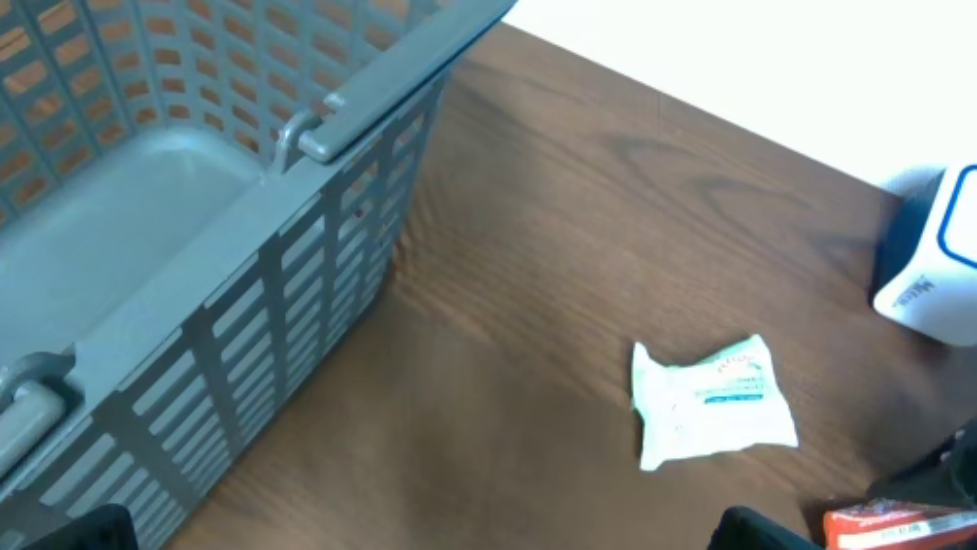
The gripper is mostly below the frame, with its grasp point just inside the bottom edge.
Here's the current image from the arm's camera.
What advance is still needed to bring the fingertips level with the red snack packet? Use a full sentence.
Moving straight along its axis, the tool tip reaches the level of the red snack packet after 9.0 inches.
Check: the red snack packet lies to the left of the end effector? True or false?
False.
